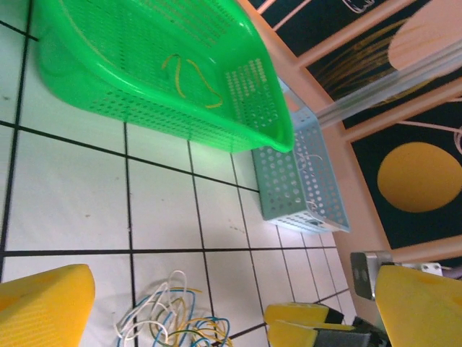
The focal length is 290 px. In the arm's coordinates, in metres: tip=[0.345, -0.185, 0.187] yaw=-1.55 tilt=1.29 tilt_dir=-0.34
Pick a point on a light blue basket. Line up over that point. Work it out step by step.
Light blue basket: at (300, 198)
Where the gripper would land: (16, 333)
Offset right in the picture: about 0.281 m
Offset up in the picture: about 0.212 m
Picture right, in the arm's axes = (cos(yaw), sin(yaw)) = (cos(-1.55), sin(-1.55)) = (0.021, -1.000)
Picture up, in the arm's axes = (-sin(yaw), cos(yaw)) = (1.000, 0.021)
Move = offset right * picture right + offset up * picture up = 0.281 * (0.021, -1.000) + 0.212 * (1.000, 0.021) = (0.218, -0.277) m
Target = tip + move = (0.345, -0.185) + (0.218, -0.277) = (0.563, -0.462) m
Distance to move = sqrt(0.218^2 + (-0.277)^2) = 0.352 m
Lined up already (within 0.02 m)? 0.352 >= 0.02, so no
